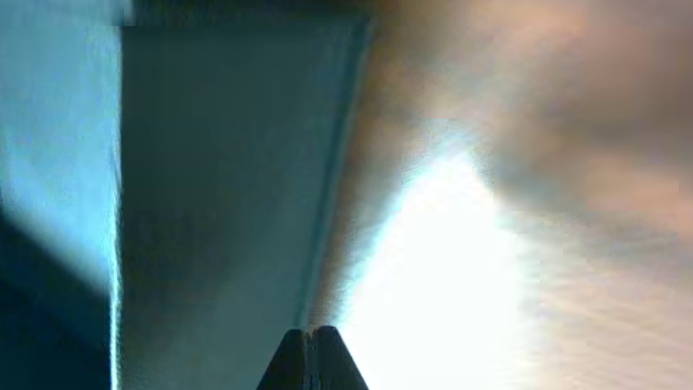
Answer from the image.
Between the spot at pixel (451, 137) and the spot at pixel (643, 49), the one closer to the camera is the spot at pixel (643, 49).
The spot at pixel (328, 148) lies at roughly 13.1 centimeters from the camera.
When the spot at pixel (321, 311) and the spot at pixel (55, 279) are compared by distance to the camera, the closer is the spot at pixel (321, 311).
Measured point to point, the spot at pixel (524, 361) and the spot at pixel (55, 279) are 20.7 centimeters apart.
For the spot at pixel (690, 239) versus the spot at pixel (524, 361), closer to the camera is the spot at pixel (690, 239).
